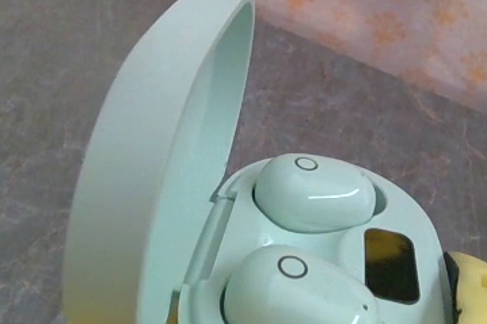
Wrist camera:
**In the image, to move the lid to the earbud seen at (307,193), is the direction down or up?
(A) down (B) up**
(A)

**To get to the charging case seen at (141,241), what vertical direction in the photo does the lid need to move in?
(A) down (B) up**
(A)

**Using the lid as the anchor, say whether the earbud is right or left of it in the image.
(A) right (B) left**
(A)

**Direction check: does moving the charging case seen at (141,241) to the earbud mean going left or right in the image?
(A) left (B) right**
(B)

**Would carrying the charging case seen at (141,241) to the earbud move it farther from the camera or closer to the camera?
(A) closer (B) farther**
(B)

